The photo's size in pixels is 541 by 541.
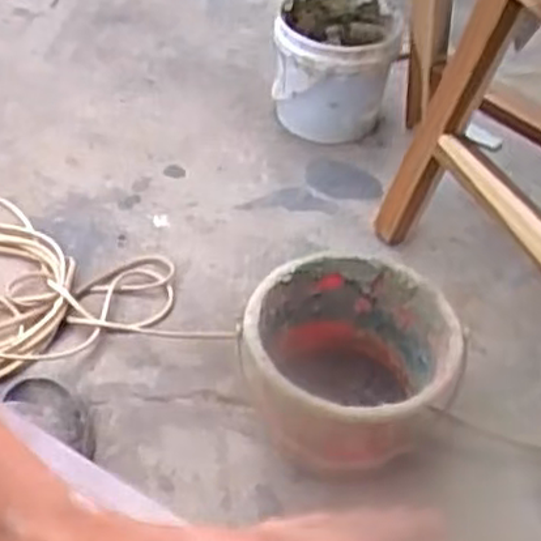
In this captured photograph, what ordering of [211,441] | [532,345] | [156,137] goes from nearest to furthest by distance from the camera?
[211,441] < [532,345] < [156,137]

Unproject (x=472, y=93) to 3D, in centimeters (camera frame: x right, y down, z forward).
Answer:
(25.7, -22.5, 113.5)

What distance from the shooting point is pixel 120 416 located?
102.5 centimetres

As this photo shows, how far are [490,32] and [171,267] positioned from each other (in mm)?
502

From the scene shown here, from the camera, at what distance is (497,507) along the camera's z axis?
95.6 cm

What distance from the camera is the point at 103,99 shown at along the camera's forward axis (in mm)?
1491

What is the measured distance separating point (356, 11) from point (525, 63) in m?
0.405

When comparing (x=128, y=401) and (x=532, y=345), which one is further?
(x=532, y=345)

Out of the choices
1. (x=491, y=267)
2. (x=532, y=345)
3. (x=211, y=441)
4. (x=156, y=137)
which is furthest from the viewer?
(x=156, y=137)

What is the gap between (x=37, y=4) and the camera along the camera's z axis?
1730 millimetres

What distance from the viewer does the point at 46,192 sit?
131.3cm

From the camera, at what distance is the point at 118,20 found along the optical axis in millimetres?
1689

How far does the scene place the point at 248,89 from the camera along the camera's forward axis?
4.968 feet

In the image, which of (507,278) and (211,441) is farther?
(507,278)

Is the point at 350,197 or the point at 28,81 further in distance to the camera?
the point at 28,81

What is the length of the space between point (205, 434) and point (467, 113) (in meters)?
0.531

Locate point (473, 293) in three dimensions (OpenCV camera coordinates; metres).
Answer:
(0.281, 0.032, 1.218)

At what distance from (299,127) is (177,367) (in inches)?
20.72

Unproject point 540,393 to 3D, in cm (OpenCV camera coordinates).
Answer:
(34.0, 15.6, 110.6)

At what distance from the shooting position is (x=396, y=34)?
133.0cm

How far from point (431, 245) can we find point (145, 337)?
1.423ft

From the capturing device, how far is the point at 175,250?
1225 mm

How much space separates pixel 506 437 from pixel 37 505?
2.646 feet
